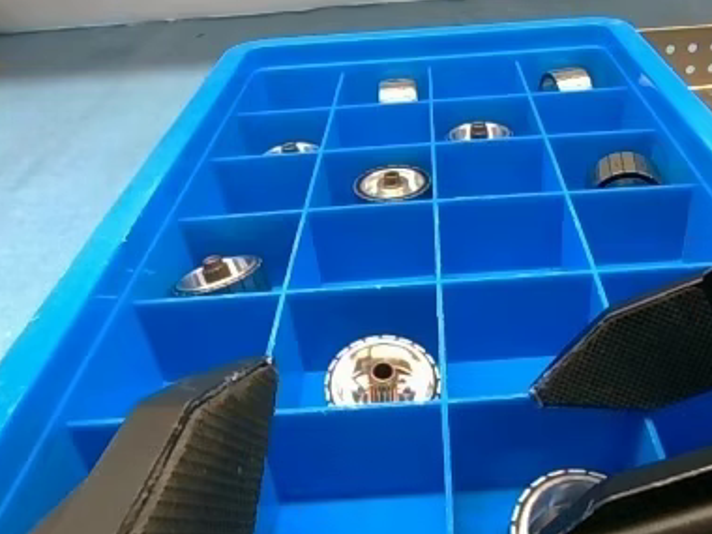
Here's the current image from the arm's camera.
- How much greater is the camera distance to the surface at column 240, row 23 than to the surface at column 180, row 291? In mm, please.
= 394
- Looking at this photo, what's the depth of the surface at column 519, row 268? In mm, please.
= 288
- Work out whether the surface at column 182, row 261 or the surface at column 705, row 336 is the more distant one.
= surface at column 182, row 261
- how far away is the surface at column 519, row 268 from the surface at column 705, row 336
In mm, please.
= 132
